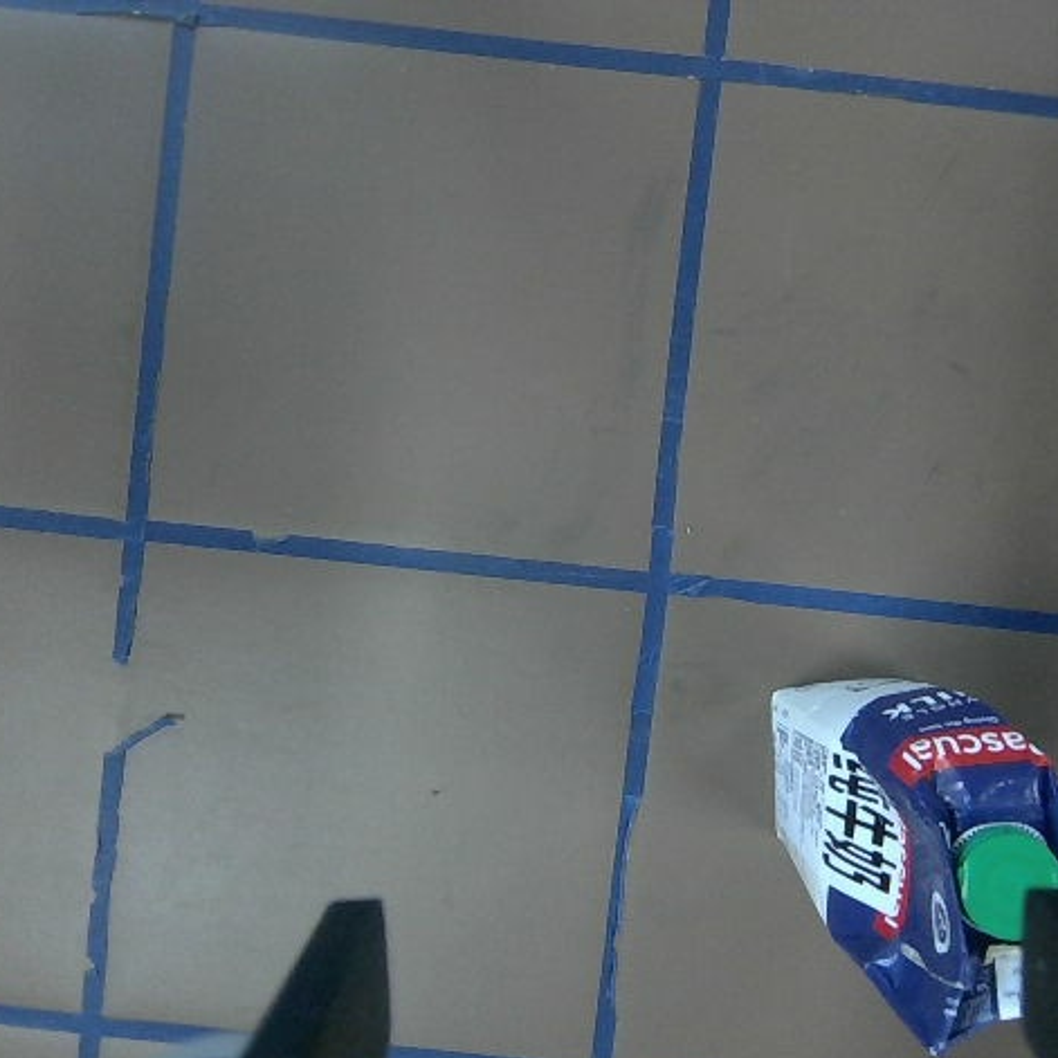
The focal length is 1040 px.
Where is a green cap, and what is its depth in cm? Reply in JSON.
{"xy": [1007, 859], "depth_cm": 30.9}
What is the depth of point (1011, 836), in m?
0.311
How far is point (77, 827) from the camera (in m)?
0.499
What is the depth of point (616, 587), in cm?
49.5
